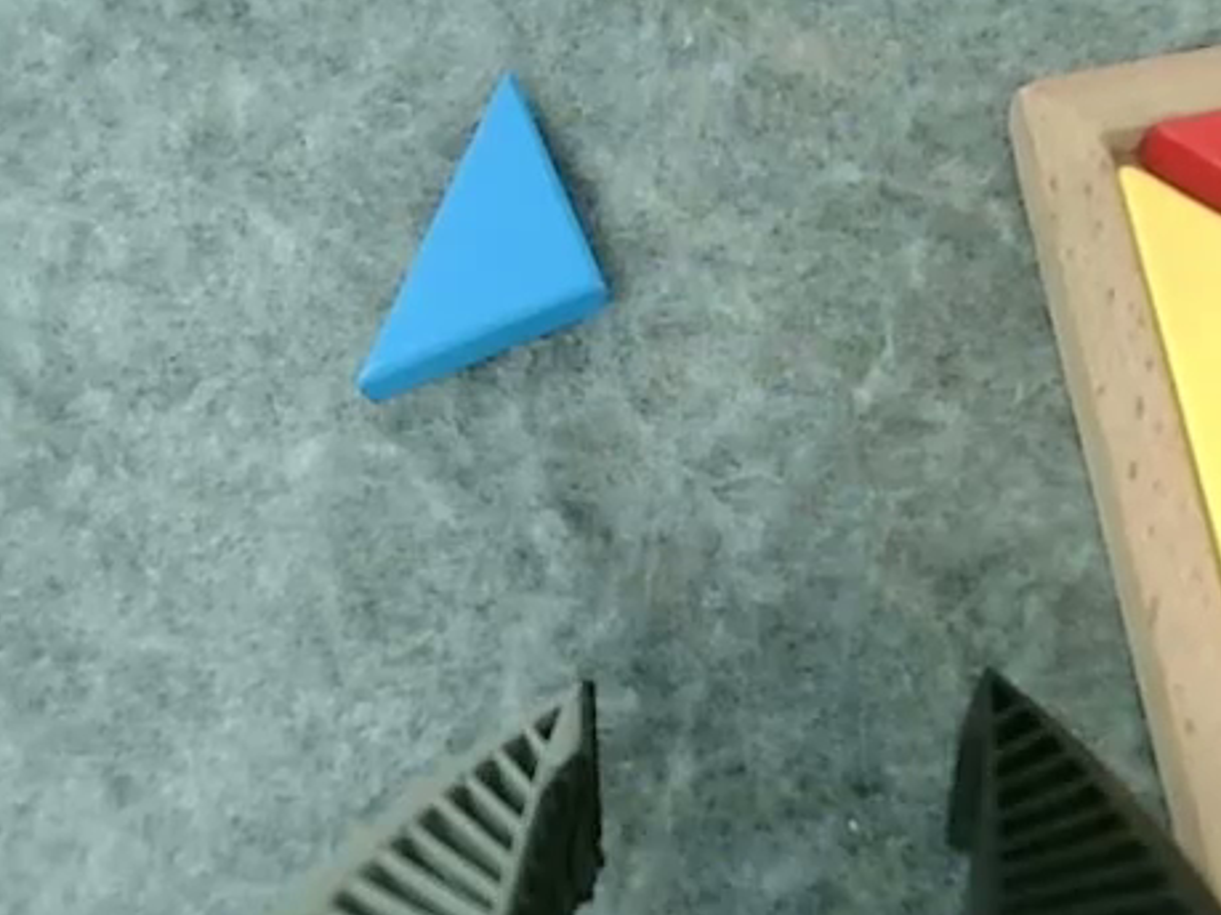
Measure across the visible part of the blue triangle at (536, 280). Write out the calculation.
Actual span ≈ 2.4 cm
Edges: (425, 229), (597, 308)
Span in the image = √((597 - 425)² + (308 - 229)²) = 189 px
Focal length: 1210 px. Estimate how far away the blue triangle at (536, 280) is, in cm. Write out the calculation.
Distance = focal length · actual span / span in the image = 1210 · 2.4 / 189 = 15.4 cm
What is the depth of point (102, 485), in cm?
15.5
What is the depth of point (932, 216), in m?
0.15
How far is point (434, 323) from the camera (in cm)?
15.1
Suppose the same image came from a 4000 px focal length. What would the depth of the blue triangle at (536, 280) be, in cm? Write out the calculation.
Distance = focal length · actual span / span in the image = 4000 · 2.4 / 189 = 50.8 cm
